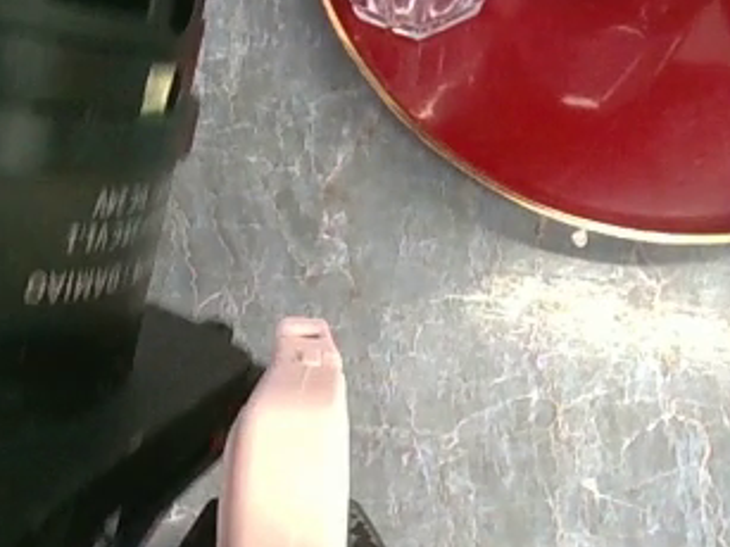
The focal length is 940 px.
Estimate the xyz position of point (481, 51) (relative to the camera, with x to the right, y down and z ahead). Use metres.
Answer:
(0.046, -0.088, 0.392)

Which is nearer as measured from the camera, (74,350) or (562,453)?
(74,350)

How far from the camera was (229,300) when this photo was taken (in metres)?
0.378

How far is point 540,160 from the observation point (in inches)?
15.01

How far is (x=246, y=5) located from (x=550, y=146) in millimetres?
137

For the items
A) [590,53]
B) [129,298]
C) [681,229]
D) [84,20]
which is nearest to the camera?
[84,20]

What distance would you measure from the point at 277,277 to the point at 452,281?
0.071 meters

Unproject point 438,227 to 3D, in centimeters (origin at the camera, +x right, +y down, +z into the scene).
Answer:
(2.9, -1.8, 38.5)

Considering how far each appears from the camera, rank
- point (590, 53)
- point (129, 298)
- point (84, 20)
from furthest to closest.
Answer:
point (590, 53)
point (129, 298)
point (84, 20)

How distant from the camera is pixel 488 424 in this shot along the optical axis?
371mm

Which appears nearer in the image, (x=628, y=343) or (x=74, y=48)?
(x=74, y=48)

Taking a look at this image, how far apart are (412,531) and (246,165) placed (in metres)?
0.163

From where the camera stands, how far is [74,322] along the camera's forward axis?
0.109m

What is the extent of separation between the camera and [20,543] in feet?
0.294

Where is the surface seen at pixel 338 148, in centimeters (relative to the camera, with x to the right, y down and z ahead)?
(-1.1, -5.0, 38.9)

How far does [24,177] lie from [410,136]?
30.2cm

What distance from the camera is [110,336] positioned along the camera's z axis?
0.381 feet

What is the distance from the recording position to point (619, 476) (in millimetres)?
368

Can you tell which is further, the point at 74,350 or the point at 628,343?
the point at 628,343

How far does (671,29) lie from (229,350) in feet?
0.992

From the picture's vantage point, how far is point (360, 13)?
388 millimetres

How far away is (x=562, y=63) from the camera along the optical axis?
1.284ft

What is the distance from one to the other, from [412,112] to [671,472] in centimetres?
17.5
